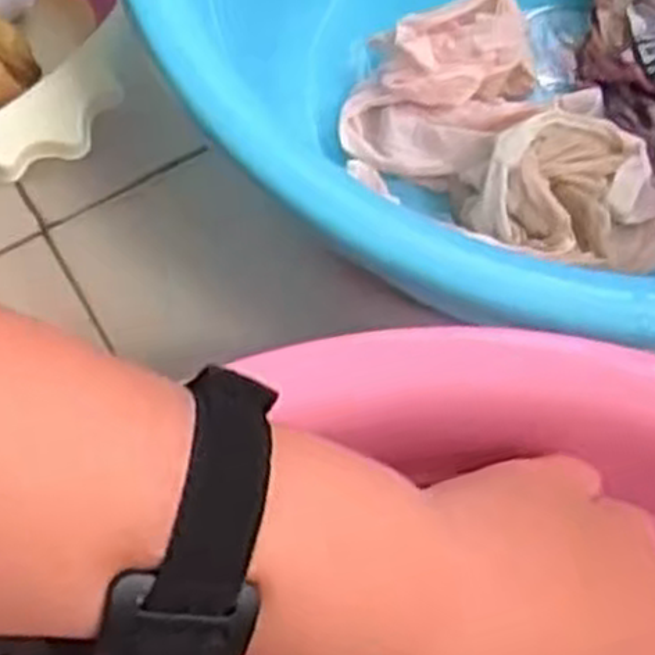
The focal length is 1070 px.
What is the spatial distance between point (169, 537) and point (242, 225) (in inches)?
16.02

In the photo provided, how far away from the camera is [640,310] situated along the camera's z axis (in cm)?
38.3

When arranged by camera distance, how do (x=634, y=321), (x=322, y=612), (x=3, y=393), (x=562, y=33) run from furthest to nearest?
(x=562, y=33) > (x=634, y=321) > (x=322, y=612) > (x=3, y=393)

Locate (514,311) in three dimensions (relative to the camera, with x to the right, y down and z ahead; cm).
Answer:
(6.7, -0.6, 38.6)

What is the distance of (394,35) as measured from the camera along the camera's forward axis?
577 mm

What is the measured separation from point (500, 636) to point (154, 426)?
11.3 centimetres

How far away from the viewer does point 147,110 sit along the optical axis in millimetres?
578

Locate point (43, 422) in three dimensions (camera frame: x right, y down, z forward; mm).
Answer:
(-61, 20, 228)

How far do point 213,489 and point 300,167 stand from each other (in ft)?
0.59

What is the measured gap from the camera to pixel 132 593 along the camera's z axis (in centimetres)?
24.3

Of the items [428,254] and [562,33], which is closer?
[428,254]

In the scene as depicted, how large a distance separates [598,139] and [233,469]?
1.191 ft

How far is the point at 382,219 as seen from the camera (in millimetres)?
397

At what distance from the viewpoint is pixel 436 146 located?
1.855 feet

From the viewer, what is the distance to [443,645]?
11.00 inches

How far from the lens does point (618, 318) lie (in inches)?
15.04

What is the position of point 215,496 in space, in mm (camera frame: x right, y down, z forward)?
(-26, 40, 251)

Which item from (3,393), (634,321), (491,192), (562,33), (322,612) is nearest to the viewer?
(3,393)

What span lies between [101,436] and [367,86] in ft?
1.27

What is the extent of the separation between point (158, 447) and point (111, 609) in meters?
0.04

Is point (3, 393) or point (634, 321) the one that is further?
point (634, 321)

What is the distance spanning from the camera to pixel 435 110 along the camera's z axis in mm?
577

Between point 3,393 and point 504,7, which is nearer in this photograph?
point 3,393
